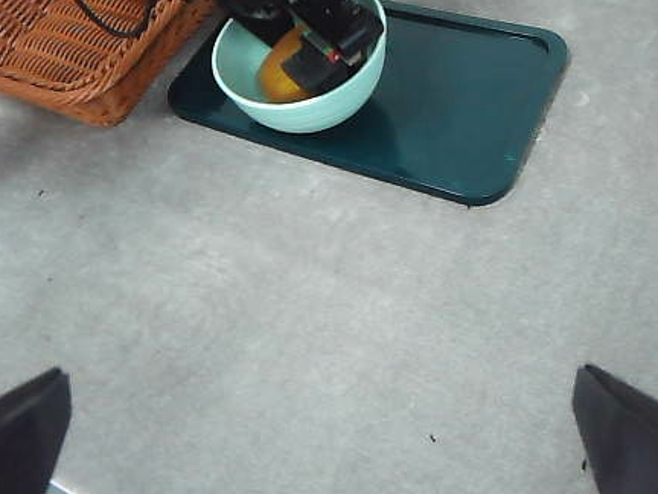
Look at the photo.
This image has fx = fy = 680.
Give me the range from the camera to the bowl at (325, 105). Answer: 43.3 cm
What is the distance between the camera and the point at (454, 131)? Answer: 46.6 cm
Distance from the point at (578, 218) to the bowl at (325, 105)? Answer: 17.1 cm
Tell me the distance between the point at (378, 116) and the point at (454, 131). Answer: 5.5 cm
